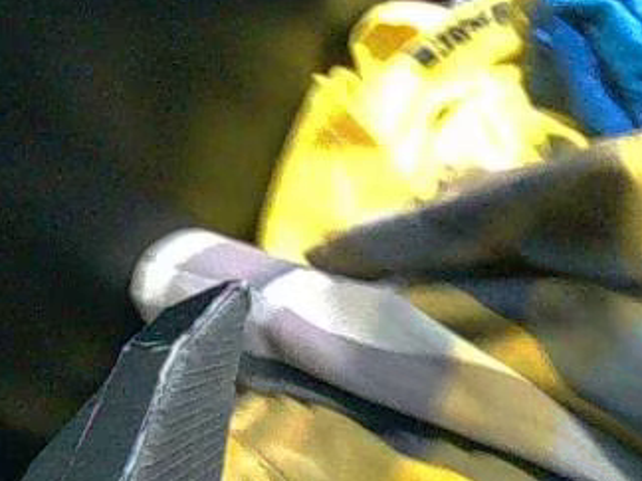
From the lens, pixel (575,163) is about 206 mm away.
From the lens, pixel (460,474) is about 217 mm away.
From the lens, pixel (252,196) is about 362 mm away.
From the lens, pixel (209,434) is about 95 mm away.
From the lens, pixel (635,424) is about 198 mm away.
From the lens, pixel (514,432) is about 217 mm away.
